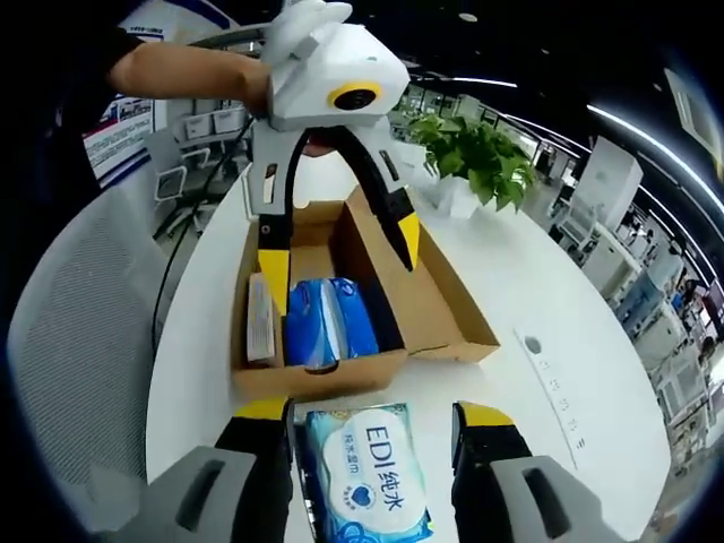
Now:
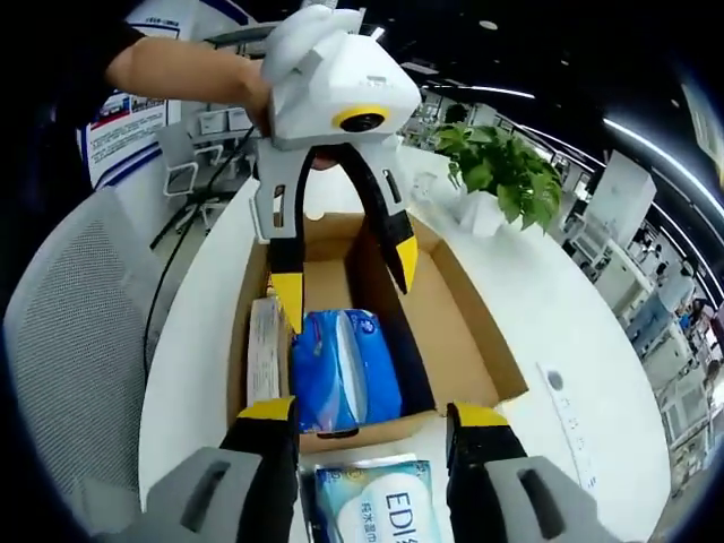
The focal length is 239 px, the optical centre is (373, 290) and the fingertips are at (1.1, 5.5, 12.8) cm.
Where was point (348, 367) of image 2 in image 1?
[331, 320]
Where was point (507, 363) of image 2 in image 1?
[476, 319]
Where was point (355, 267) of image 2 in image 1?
[338, 247]
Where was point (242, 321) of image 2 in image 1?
[242, 292]
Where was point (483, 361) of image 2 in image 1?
[453, 316]
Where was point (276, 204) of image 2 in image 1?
[267, 184]
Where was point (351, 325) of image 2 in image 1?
[333, 289]
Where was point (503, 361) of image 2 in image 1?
[473, 317]
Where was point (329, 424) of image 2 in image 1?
[316, 365]
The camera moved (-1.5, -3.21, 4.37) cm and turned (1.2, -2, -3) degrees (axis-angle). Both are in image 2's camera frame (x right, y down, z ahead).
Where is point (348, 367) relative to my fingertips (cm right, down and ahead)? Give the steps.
In image 1: (331, 320)
Lens distortion: small
Without the rotation = (331, 320) rotated by (-1.2, 2, 3) degrees = (338, 323)
Parallax in y = 323 − 367 = -44 px
Pixels from centre = 323 − 290 = 33 px
Depth = (focal length × move down − pixels from centre × move ahead) / parallax = (239 × (-3.21) − 33 × 4.37) / (-44) = (-767.19 − 144.21) / (-44) = -911.4 / (-44) = 20.7 cm
Right of the camera ≈ -2.2 cm
Down from the camera ≈ 6.9 cm
Offset = (right, down, depth) − fingertips = (-2.2, 6.9, 20.7) − (1.1, 5.5, 12.8) = (-3.3, 1.4, 7.9) cm
Would the fingertips close on that exact spot? no
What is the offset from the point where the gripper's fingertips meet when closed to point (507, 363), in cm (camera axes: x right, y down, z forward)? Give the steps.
In image 1: (476, 319)
Lens distortion: too large to triangulate
Estimated depth ≈ 26.1 cm
Right of the camera ≈ 17.1 cm
Down from the camera ≈ 9.3 cm
Offset = (right, down, depth) − fingertips = (17.1, 9.3, 26.1) − (1.1, 5.5, 12.8) = (16.0, 3.8, 13.3) cm
Would the fingertips close on that exact spot? no
